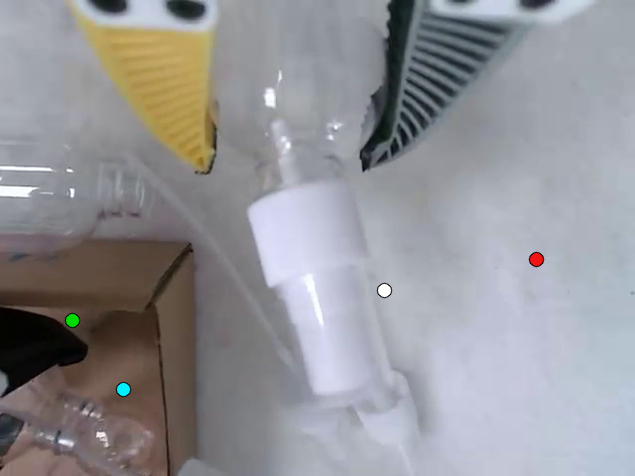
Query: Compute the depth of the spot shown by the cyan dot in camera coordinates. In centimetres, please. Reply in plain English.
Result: Maybe 18.9 centimeters.
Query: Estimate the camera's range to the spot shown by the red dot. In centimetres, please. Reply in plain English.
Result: 18.9 centimeters or so.
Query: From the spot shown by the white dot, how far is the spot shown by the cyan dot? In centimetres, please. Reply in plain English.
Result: I'd say 11.8 centimeters.
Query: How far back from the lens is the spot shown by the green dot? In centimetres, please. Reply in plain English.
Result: I'd say 17.7 centimeters.
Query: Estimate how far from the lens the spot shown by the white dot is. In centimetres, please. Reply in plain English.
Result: The spot shown by the white dot sits about 18.9 centimeters away.
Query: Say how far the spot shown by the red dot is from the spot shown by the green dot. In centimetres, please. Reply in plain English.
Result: Approximately 19.1 centimeters.
